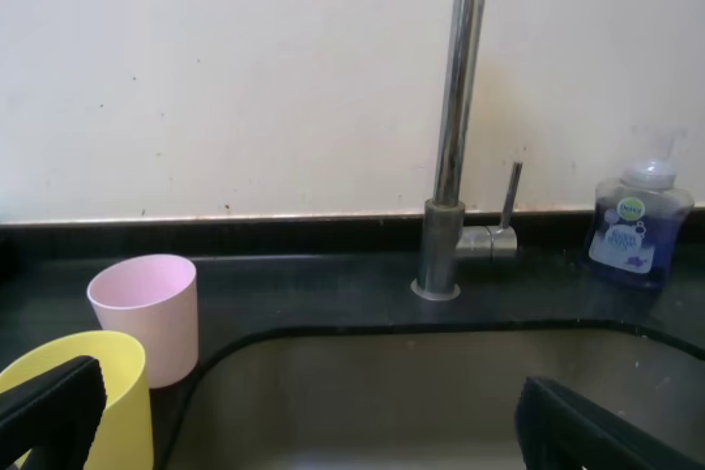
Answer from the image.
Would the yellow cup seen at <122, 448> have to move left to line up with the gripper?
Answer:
nope
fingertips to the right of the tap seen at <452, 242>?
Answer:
nope
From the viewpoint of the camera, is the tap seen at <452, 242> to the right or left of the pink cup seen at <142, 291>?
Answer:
right
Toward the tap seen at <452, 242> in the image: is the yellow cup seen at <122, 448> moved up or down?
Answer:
up
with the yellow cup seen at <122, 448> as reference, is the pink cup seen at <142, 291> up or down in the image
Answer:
up
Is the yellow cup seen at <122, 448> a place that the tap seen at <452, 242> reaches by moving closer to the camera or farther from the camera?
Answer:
closer
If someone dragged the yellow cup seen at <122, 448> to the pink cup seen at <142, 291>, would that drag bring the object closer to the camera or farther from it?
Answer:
farther
